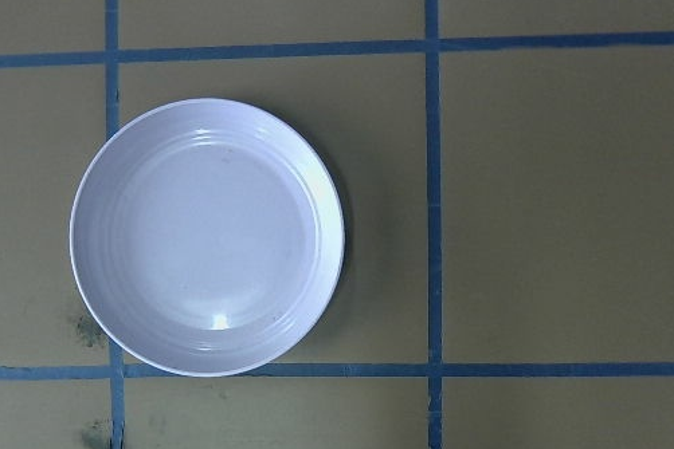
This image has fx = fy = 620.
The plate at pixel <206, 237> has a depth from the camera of 46.3 centimeters.
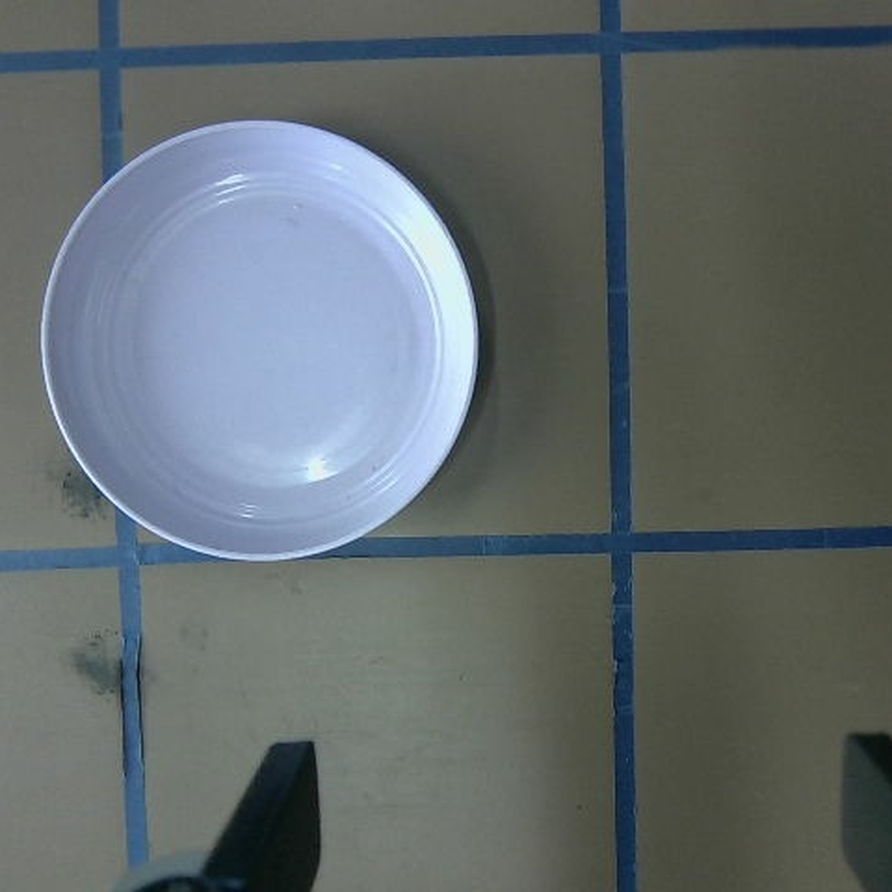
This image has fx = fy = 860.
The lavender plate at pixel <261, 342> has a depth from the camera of 41.0 centimeters.
